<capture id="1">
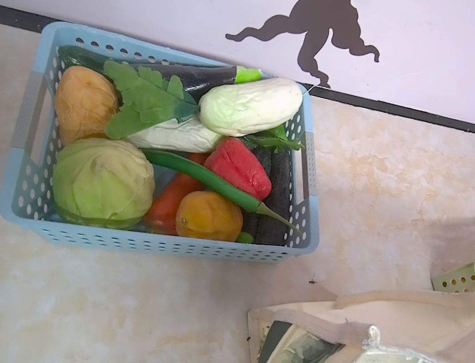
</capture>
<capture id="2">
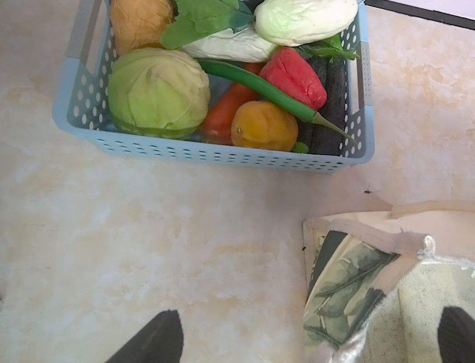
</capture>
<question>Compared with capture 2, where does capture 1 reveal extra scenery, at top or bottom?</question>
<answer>top</answer>
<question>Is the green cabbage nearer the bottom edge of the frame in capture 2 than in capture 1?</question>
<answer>no</answer>
